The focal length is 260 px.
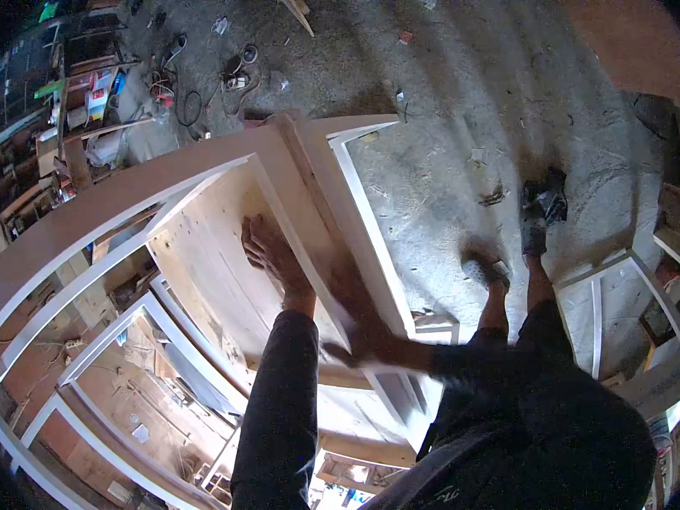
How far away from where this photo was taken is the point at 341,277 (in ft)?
1.268

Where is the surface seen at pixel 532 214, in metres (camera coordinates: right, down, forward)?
(0.804, -0.174, 0.865)

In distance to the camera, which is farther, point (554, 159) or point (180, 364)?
point (180, 364)

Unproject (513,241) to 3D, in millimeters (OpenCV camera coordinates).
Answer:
(783, -61, 991)

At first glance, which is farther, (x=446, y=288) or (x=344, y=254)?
(x=446, y=288)

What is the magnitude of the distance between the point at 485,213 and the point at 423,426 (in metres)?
0.877

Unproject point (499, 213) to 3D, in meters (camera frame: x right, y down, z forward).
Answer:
(0.689, -0.182, 0.970)

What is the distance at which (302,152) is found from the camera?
13.85 inches

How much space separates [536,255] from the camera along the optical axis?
89.0 cm

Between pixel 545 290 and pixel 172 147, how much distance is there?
2455 millimetres

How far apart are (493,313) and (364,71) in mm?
1141

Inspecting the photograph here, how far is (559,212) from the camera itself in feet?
2.655

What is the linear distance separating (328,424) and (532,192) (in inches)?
51.01

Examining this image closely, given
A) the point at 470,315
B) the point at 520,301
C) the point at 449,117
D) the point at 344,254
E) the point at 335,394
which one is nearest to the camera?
the point at 344,254

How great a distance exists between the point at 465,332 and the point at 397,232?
662 mm

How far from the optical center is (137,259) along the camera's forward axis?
2.026 meters

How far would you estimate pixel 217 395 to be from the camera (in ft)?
4.139

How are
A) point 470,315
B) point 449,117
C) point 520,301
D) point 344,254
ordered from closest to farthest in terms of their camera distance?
1. point 344,254
2. point 449,117
3. point 520,301
4. point 470,315

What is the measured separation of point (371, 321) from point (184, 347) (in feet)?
3.912

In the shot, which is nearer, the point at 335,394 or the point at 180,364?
the point at 335,394

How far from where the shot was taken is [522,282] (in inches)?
40.71

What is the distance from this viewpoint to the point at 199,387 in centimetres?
135.2

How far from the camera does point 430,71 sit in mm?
814
